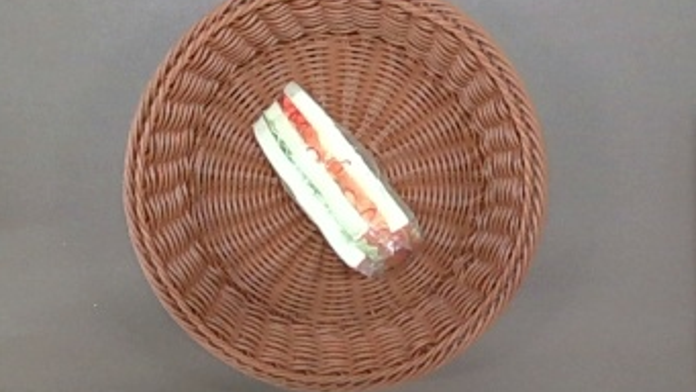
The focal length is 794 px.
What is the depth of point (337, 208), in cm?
49.4
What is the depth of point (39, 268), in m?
0.607
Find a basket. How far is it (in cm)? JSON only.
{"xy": [199, 256], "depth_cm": 59.3}
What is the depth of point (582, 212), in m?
0.614
